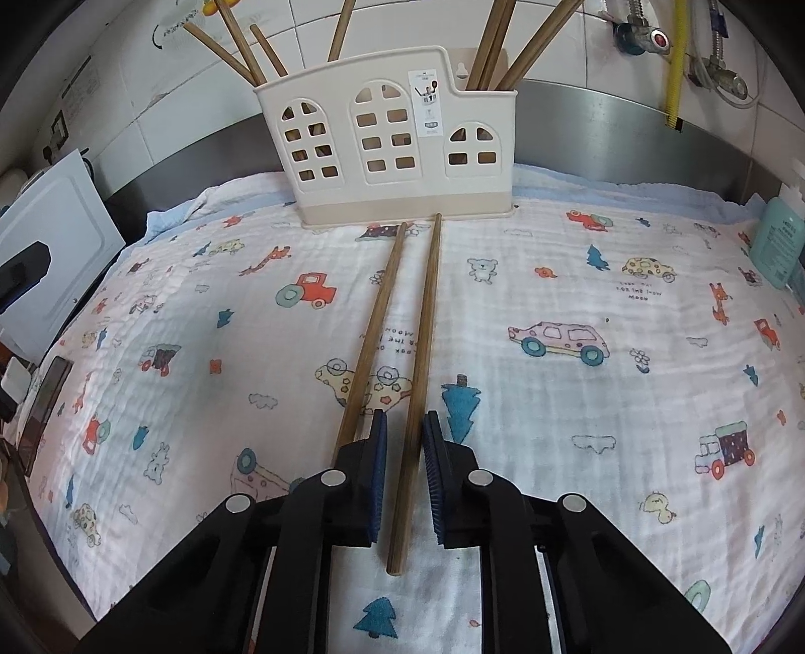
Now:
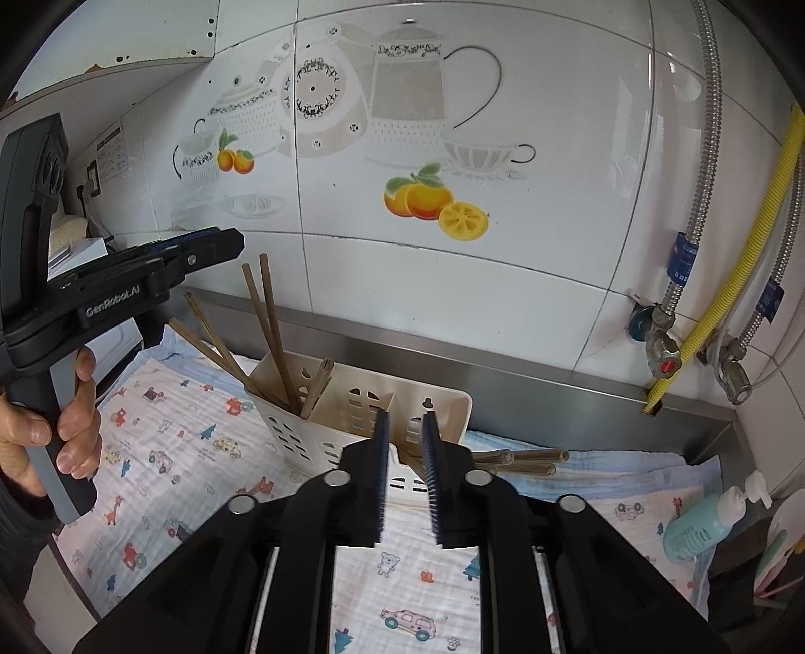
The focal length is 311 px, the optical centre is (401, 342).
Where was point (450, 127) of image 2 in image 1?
out of view
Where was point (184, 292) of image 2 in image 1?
[167, 160]
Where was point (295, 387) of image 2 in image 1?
hidden
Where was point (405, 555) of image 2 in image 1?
[501, 256]
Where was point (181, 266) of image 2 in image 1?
moved
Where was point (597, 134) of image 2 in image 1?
out of view
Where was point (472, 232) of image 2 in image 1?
out of view
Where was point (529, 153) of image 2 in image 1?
out of view
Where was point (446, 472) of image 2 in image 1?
on the gripper
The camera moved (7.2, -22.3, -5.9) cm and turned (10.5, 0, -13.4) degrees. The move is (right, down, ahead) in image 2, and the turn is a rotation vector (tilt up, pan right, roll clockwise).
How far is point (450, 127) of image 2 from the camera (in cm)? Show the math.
Match in image 1: out of view, so can't triangulate
Depth ≈ 21.3 cm
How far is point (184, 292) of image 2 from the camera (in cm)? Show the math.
Match in image 1: (167, 160)
Lens distortion: too large to triangulate
Depth ≈ 44.3 cm
